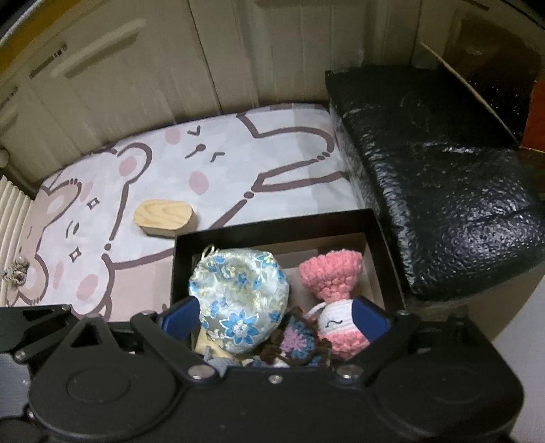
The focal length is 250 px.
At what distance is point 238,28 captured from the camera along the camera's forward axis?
274 mm

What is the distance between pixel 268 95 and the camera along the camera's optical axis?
39.6 cm

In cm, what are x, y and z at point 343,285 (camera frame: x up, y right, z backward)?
(-4.3, 5.8, -21.7)

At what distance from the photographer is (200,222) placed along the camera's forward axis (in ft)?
1.048

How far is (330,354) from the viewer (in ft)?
0.576

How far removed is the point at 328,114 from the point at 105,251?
0.424 meters

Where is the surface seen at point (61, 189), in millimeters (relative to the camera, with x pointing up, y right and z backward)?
(106, -479, -403)

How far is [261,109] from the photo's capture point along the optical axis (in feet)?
1.332

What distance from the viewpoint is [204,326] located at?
0.205 meters

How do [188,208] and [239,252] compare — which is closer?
[239,252]

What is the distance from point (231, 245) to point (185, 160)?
20.2 centimetres

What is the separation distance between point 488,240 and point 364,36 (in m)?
0.341

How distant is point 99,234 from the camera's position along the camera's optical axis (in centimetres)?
33.1

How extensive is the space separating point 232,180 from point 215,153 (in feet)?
0.220

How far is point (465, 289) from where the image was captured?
0.185m

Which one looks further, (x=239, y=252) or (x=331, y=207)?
(x=331, y=207)

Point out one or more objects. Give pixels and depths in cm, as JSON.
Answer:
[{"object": "pouch", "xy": [238, 300], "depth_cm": 19.9}, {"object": "block", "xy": [164, 216], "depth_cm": 30.4}, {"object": "pink toy", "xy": [330, 273], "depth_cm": 21.2}]
